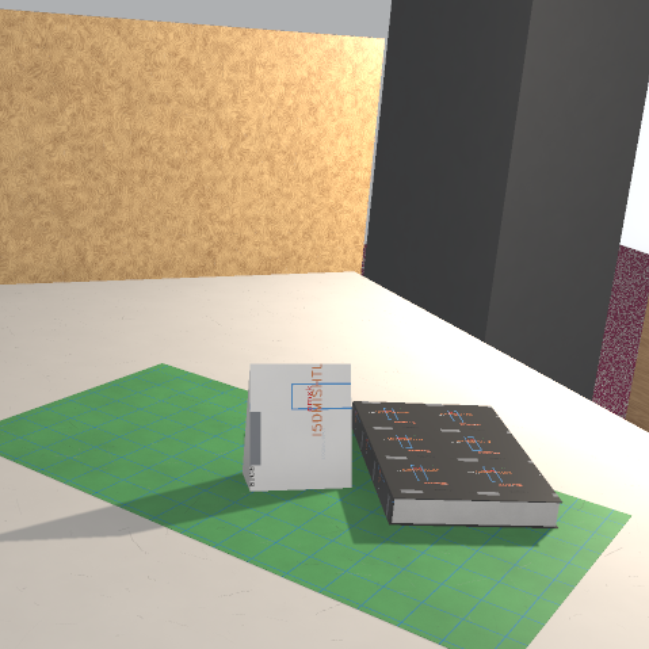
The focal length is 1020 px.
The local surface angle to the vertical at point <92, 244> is 0 degrees.
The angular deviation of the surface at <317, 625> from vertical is 90 degrees.
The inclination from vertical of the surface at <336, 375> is 20 degrees.
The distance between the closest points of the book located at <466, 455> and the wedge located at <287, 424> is 2.1 cm.
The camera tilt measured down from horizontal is 17 degrees.
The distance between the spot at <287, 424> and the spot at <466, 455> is 16.6 cm.
